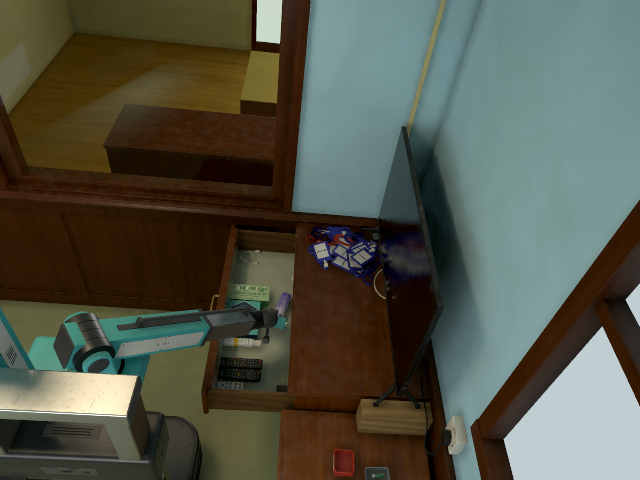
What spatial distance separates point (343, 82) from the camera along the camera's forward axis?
197.2 centimetres

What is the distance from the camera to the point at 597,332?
1064 millimetres

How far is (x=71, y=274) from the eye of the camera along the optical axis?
2766 millimetres

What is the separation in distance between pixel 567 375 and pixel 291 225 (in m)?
1.554

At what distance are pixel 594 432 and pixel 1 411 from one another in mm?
1296

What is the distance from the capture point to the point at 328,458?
1800 mm

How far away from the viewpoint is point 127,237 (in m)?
2.572

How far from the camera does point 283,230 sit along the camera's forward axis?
8.270 feet

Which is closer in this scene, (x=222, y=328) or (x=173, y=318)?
(x=173, y=318)

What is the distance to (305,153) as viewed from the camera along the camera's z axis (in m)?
2.212

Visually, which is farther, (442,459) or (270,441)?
(270,441)

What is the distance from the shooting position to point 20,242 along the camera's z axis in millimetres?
2601

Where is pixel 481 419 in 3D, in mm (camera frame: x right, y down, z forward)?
(465, 517, 1455)

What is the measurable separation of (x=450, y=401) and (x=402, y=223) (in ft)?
2.164

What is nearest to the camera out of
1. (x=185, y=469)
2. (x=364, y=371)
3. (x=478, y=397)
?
(x=478, y=397)

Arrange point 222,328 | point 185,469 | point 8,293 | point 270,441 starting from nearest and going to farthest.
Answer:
point 222,328 < point 185,469 < point 270,441 < point 8,293

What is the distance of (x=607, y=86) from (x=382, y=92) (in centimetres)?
107.7

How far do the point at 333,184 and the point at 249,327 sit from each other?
0.807m

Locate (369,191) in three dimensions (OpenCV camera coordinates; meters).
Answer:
(0.232, -0.227, 2.365)

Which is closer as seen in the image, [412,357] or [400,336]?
[412,357]

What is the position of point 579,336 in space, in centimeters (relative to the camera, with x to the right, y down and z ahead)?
(55.1, 20.5, 107.3)

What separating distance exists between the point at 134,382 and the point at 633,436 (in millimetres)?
1070

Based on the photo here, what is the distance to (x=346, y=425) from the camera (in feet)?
6.211
